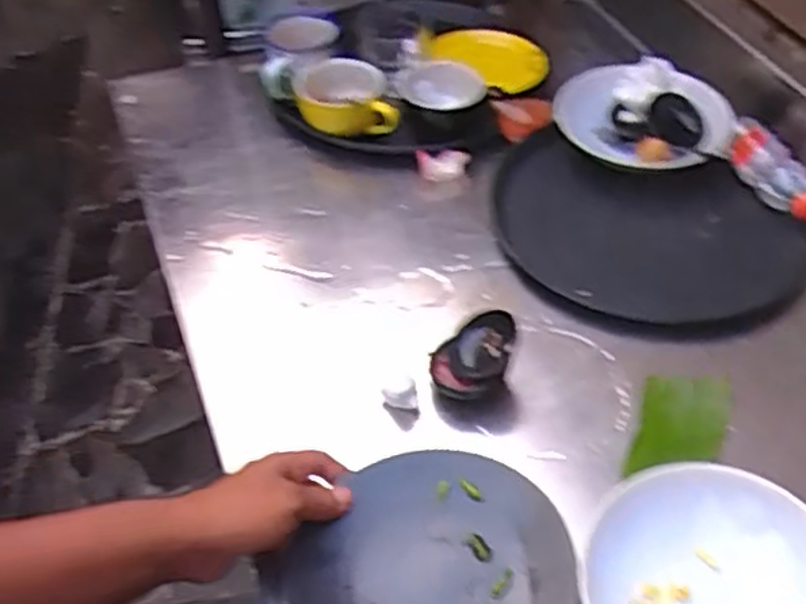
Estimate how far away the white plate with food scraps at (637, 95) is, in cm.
90.7
